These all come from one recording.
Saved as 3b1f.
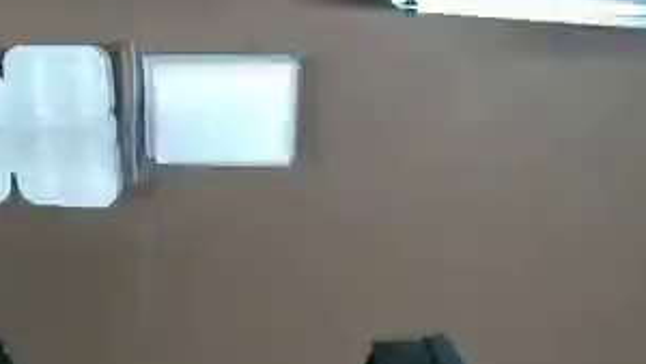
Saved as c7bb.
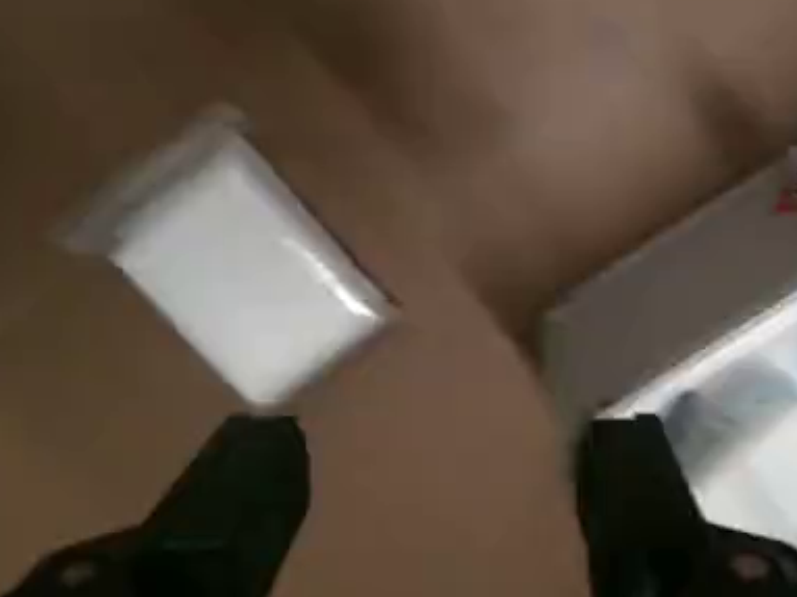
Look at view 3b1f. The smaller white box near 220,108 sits 54.0 cm from the camera.
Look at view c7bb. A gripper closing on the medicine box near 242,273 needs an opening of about 7.3 cm.
